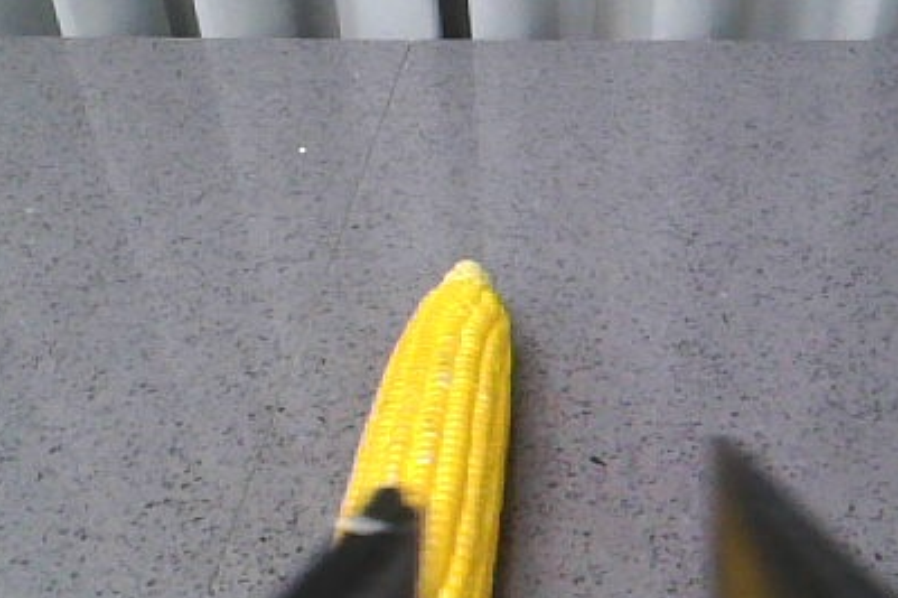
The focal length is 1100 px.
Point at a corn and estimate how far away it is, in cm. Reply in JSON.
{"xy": [437, 428], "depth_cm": 34.3}
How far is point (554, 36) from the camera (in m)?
0.72
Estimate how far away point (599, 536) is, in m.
0.37
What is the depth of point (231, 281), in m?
0.49
